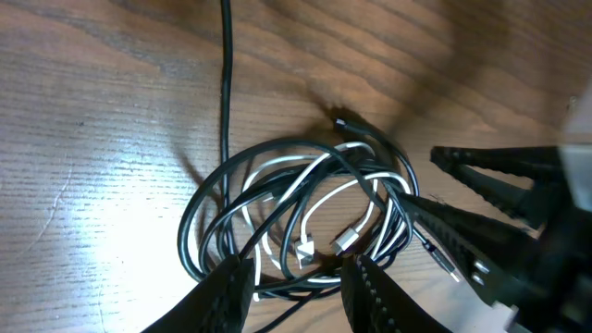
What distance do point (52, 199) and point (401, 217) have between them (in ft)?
0.756

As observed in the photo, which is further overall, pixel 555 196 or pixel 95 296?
pixel 95 296

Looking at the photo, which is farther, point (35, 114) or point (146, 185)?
point (146, 185)

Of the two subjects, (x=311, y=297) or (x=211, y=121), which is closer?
(x=211, y=121)

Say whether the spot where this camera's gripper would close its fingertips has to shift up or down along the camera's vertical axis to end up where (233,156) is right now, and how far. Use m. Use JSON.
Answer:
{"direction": "up", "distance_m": 0.040}

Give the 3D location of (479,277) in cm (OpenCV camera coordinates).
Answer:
(9.6, 5.9, 15.7)

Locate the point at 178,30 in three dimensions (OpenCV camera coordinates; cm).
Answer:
(-5.6, -6.4, 14.0)

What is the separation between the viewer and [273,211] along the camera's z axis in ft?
0.678

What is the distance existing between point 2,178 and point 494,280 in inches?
9.29

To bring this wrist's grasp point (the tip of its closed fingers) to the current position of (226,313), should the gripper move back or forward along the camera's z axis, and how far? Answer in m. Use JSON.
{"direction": "back", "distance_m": 0.019}

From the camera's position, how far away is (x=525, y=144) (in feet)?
1.029

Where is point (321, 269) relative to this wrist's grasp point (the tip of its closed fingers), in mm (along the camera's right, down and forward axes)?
(20, 52, 157)

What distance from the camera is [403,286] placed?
32.5 centimetres

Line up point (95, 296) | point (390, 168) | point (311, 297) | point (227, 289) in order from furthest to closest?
point (311, 297) > point (390, 168) > point (95, 296) > point (227, 289)

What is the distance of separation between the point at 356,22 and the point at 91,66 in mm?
139

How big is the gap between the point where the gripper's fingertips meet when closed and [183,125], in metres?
0.103

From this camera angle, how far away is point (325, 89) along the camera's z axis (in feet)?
0.609

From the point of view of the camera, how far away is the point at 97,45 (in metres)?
0.129

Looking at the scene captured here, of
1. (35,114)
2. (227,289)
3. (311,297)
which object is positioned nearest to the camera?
(227,289)

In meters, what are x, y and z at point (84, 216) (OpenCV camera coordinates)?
(-0.112, 0.026, 0.156)

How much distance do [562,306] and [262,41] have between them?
0.587ft

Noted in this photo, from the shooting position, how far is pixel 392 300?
2.58 inches

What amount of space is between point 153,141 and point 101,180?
0.033 m

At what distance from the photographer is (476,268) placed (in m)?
0.156

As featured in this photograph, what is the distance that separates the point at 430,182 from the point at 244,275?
8.69 inches

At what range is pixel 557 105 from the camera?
309mm

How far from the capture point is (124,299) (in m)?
0.186
